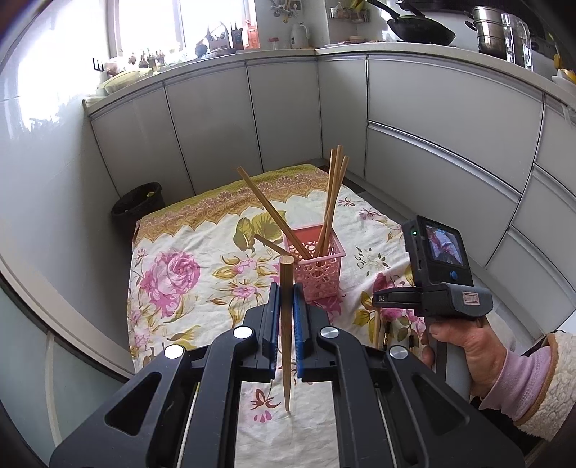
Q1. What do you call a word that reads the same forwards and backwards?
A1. A palindrome

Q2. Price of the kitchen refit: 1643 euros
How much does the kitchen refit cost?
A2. The kitchen refit costs 1643 euros.

Q3. Any idea how far the black bin @ x=138, y=208 is from the pink perforated holder @ x=317, y=268 in cm?
A3. 76.2 centimetres.

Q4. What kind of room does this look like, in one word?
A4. Kitchen

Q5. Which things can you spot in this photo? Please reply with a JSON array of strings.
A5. ["floral cloth", "pink basket", "wooden sticks", "black wok", "metal pot", "black bin", "handheld black device", "person's hand", "black gripper fingers", "grey panels"]

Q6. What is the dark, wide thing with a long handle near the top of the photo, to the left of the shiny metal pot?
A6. It looks like a black wok or frying pan.

Q7. Now find how far the spot at pixel x=316, y=277 is from the floral cloth @ x=187, y=252. I need it in cm.
A7. 30.7 centimetres.

